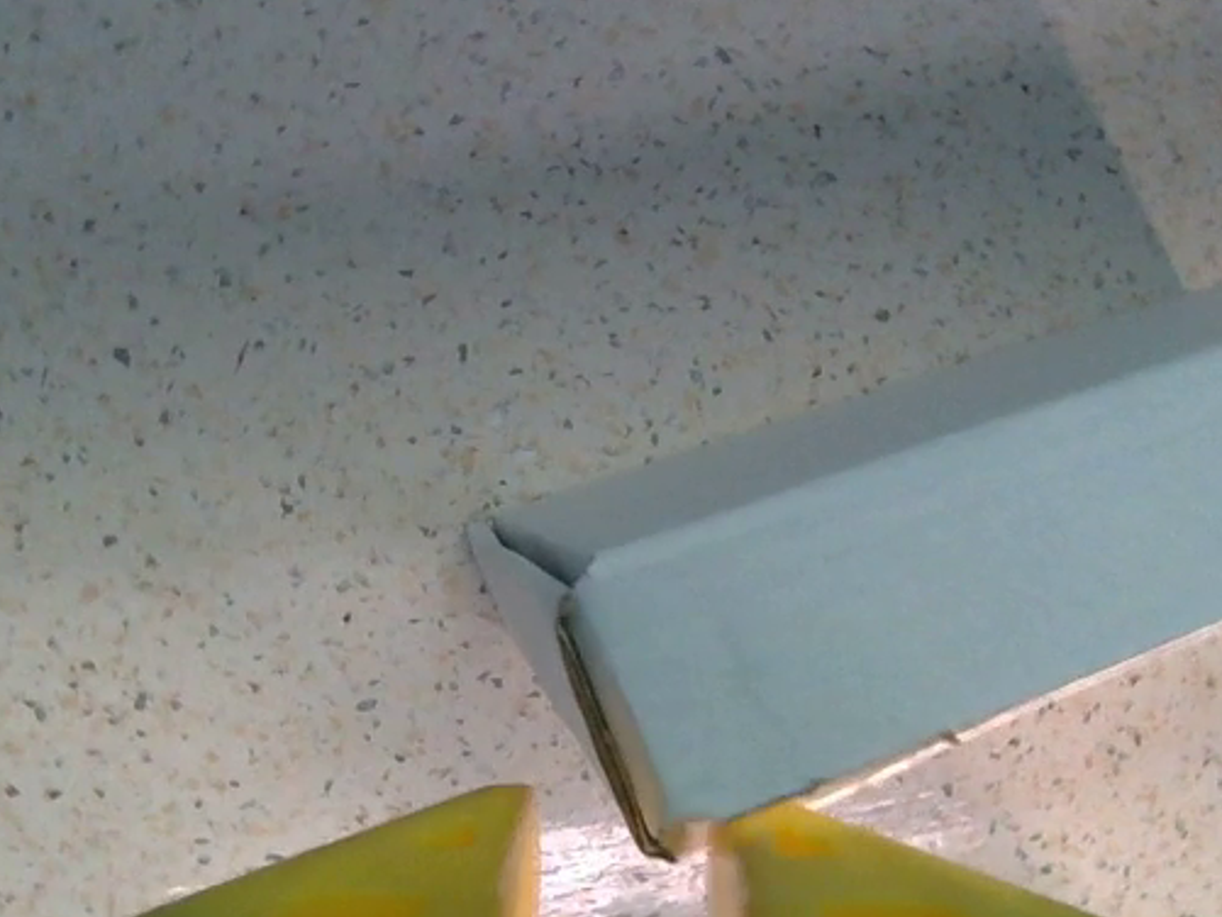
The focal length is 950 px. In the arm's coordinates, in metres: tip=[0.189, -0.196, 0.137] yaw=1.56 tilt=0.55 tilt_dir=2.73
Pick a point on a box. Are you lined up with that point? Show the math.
Box: at (764, 615)
Going straight down, the gripper lands at: (622, 842)
Gap right in the image ≈ 0.012 m
Gap up in the image ≈ 0.022 m
Image right, in the arm's axes = (cos(yaw), sin(yaw)) = (cos(1.56), sin(1.56)) = (0.011, 1.000)
Image up, in the arm's axes = (-sin(yaw), cos(yaw)) = (-1.000, 0.011)
Move = gap right × image right + gap up × image up = 0.012 × (0.011, 1.000) + 0.022 × (-1.000, 0.011) = (-0.022, 0.012) m
Target = tip + move = (0.189, -0.196) + (-0.022, 0.012) = (0.167, -0.184) m
Distance to move = √((-0.022)² + 0.012²) = 0.025 m
Lined up (within 0.02 m)? 0.025 ≥ 0.02, so no
